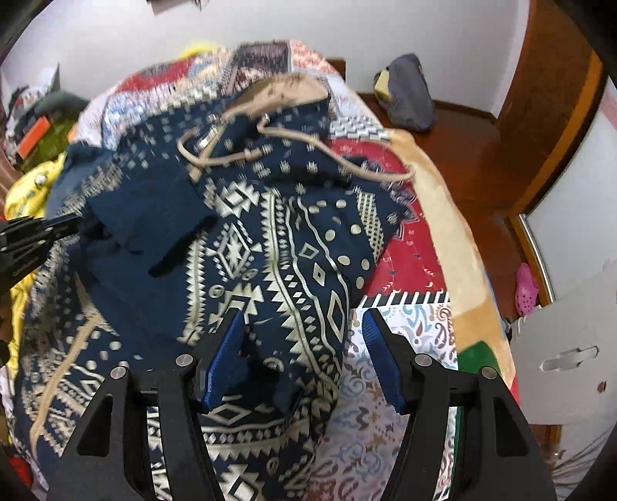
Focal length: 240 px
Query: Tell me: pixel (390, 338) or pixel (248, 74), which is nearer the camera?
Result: Pixel (390, 338).
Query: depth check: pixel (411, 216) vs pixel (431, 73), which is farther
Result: Pixel (431, 73).
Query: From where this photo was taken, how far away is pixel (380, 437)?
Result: 0.109 m.
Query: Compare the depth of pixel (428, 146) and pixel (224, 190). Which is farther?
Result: Pixel (428, 146).
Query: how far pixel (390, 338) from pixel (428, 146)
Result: 1.309 m.
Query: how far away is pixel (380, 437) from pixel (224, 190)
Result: 0.227 m.
